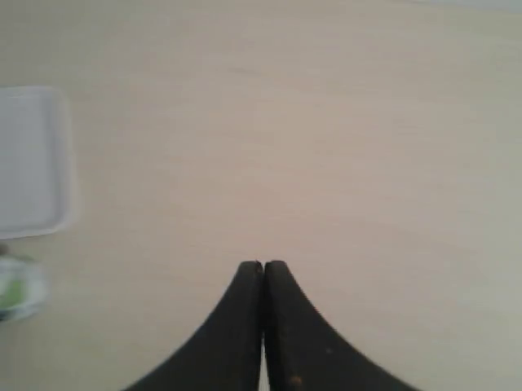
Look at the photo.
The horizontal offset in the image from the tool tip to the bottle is 23.1 cm left.
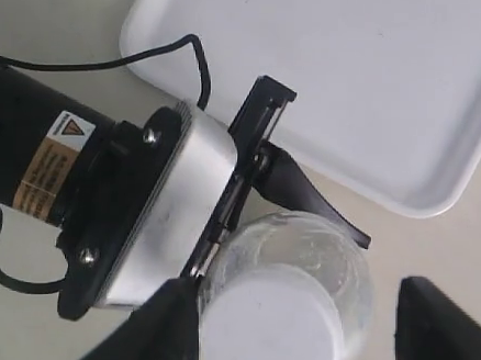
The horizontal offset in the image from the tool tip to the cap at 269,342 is 0.7 cm left.
